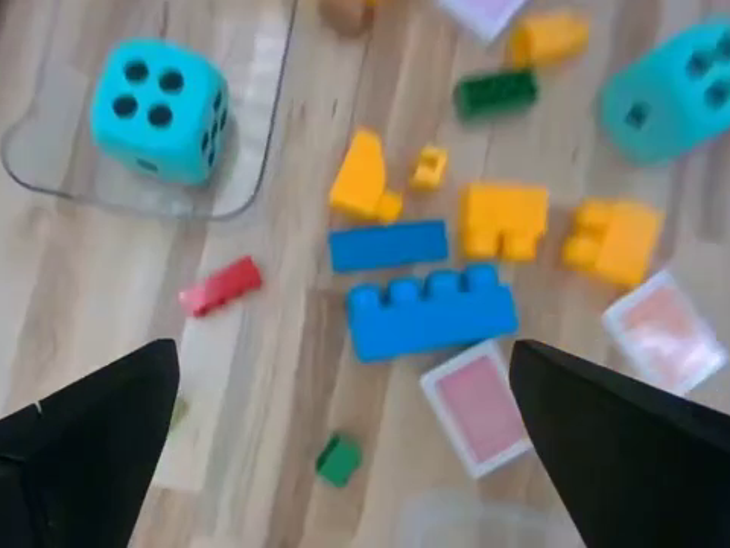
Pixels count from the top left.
**Question:** If a tracker's offset is estimated x minus true x (rightward positive), and it put the estimate on the small green brick seen at (338, 461) when the truth was the blue brick seen at (452, 311), is the offset positive or negative?
**Answer:** Negative

**Question:** If someone subtracted the length of the small green brick seen at (338, 461) from the length of the blue brick seen at (452, 311) and got a positive number, did they make an error?
**Answer:** No

**Question:** Sweeping the blue brick seen at (452, 311) farther from the small green brick seen at (338, 461): fingers go on which side of the blue brick seen at (452, 311), left or right, in the camera view?
**Answer:** Left

**Question:** If the left arm grips the blue brick seen at (452, 311) across its width and the right arm grips the small green brick seen at (338, 461) the same way, which arm's gripper is open narrower, right arm or left arm?
**Answer:** Right arm

